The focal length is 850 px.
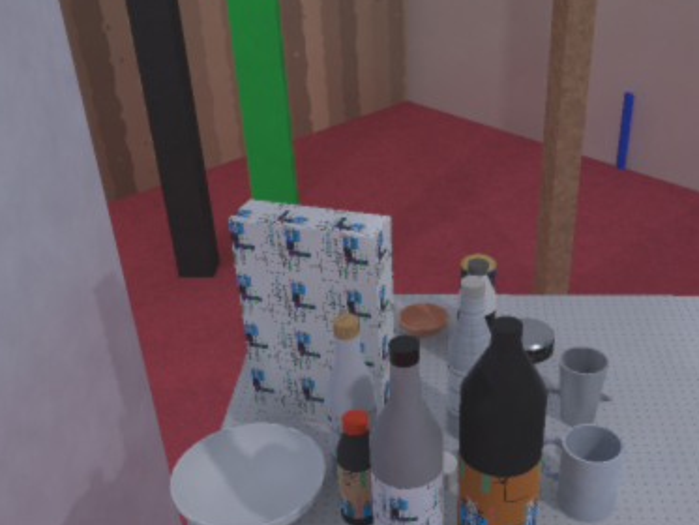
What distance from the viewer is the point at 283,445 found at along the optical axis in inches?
43.18

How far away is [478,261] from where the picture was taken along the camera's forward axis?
3.914ft

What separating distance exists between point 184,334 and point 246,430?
6.028 ft

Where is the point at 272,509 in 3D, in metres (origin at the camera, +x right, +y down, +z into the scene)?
(-0.094, 0.301, 1.029)

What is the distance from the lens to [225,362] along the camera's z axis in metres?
2.734

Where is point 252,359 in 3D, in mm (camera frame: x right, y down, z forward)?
(-132, 131, 1160)

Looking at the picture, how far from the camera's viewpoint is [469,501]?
87.9cm

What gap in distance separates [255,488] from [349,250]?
12.72 inches

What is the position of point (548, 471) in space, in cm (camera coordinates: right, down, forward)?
(24.4, 25.7, 102.0)

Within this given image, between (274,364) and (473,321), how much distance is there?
0.282m

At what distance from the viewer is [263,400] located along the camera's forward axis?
1190mm

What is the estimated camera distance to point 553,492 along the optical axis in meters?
1.027

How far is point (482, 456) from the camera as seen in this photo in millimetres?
835

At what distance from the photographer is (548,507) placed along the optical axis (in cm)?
100.5

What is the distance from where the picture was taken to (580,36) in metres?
2.170
